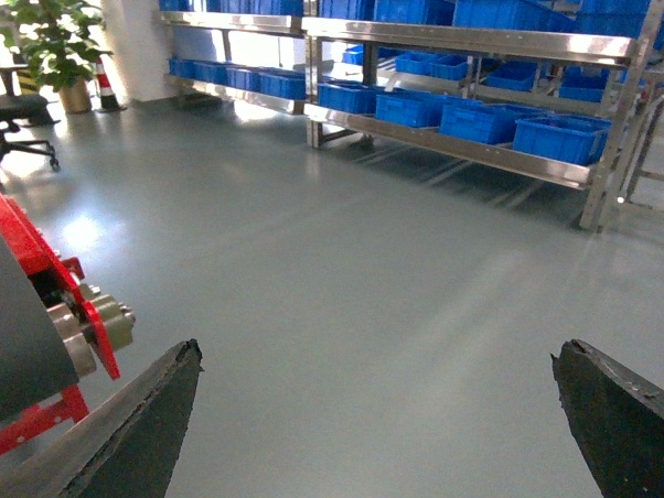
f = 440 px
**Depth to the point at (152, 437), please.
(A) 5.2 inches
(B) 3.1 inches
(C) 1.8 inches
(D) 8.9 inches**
(B) 3.1 inches

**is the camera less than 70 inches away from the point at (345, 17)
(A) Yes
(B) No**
(B) No

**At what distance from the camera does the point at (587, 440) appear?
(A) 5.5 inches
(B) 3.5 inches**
(B) 3.5 inches

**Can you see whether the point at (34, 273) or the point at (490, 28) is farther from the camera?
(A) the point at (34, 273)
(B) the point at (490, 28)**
(B) the point at (490, 28)

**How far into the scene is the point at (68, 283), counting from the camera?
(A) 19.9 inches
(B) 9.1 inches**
(A) 19.9 inches

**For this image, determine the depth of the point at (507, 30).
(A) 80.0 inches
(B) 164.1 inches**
(A) 80.0 inches

